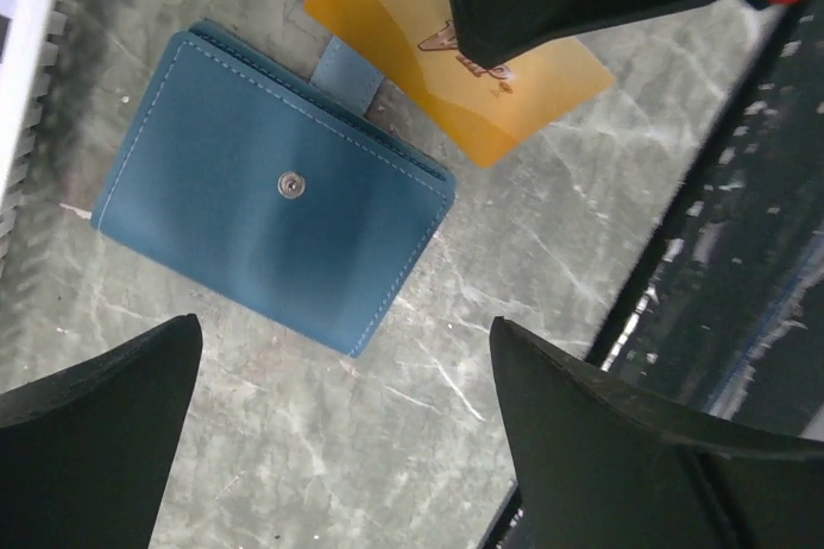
### Can you tell me which way the gripper should slide sideways to avoid the teal-blue card holder at (274,204)?
right

### Quick check: if the gripper pushes 2 centimeters straight ahead, do the fingertips go beyond the teal-blue card holder at (274,204)? (yes/no)
no

### Judging by the photo, are the gripper fingertips left of the white slatted basket at (5,157) or right of it?
right

